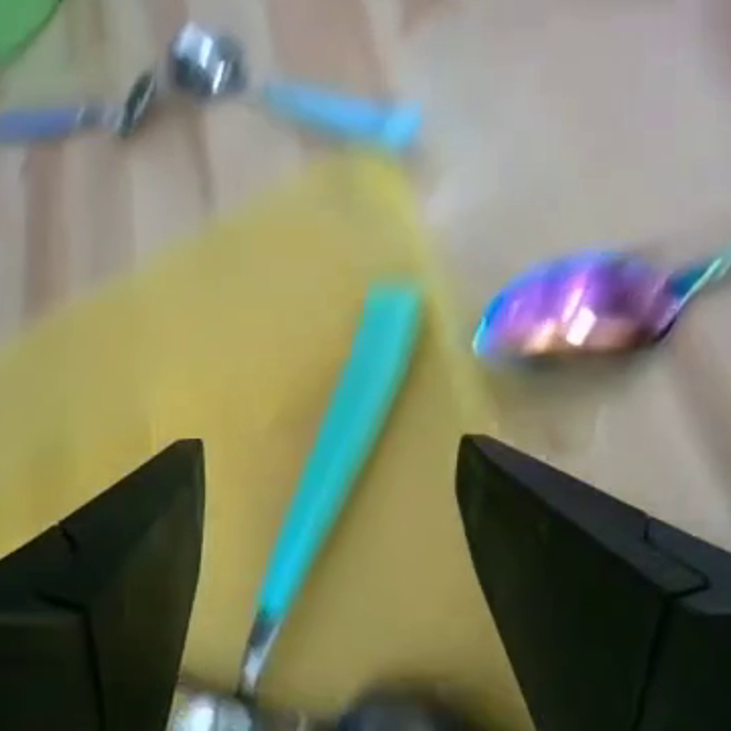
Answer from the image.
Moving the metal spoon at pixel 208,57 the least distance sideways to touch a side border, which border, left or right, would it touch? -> left
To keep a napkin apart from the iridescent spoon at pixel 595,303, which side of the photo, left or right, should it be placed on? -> left
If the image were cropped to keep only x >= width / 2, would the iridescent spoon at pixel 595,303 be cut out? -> no
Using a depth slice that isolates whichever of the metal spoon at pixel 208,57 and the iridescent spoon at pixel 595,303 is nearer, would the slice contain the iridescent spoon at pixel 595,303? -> yes
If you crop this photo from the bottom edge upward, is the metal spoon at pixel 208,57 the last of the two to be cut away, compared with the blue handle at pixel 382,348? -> yes
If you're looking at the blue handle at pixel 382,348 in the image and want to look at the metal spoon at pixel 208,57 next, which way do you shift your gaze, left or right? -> left
